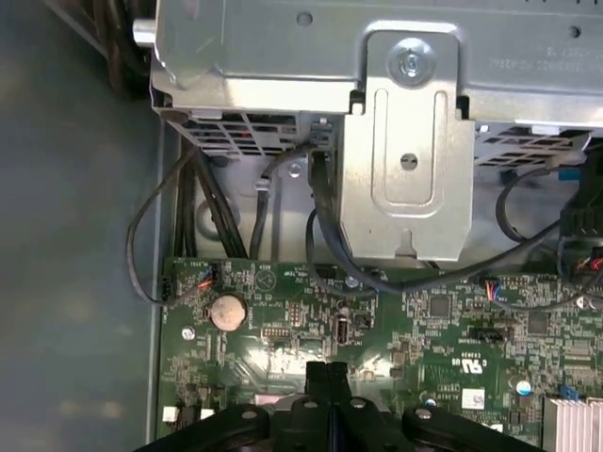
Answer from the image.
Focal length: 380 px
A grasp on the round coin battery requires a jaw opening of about 20mm.
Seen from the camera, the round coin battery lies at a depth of 212mm.
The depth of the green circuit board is 217mm.
